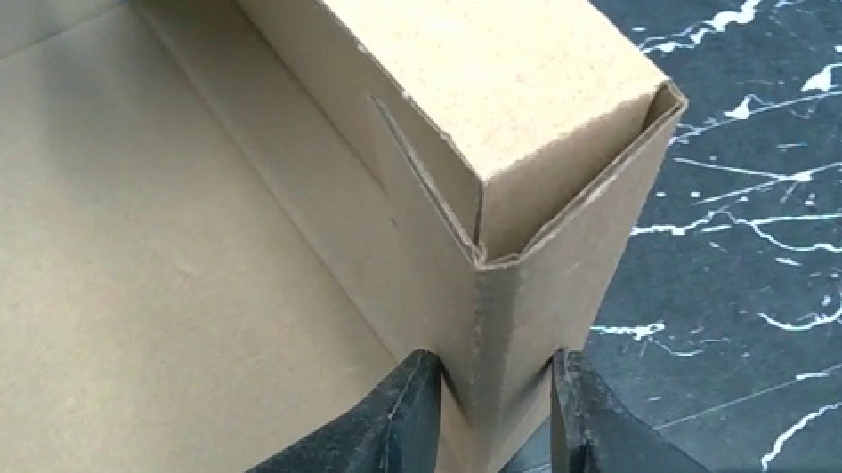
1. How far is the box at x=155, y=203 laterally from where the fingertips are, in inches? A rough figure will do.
left by 4
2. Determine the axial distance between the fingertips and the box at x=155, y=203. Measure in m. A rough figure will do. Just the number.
0.08
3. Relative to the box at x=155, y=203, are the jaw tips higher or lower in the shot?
lower
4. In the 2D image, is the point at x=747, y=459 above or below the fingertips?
below
